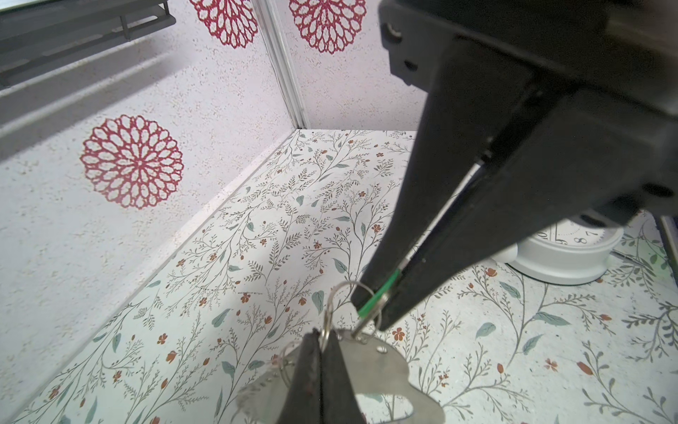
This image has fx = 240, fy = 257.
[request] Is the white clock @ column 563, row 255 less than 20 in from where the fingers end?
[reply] yes
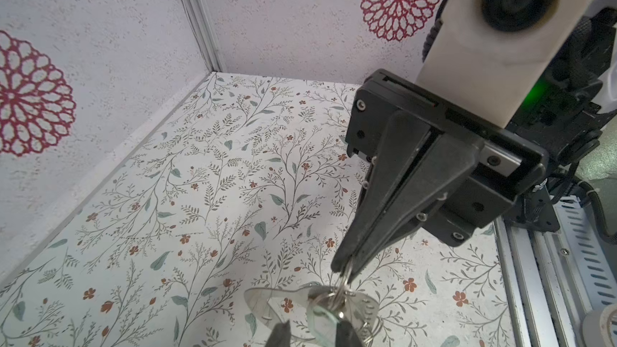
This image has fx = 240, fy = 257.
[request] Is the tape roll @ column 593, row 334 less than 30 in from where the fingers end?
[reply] yes
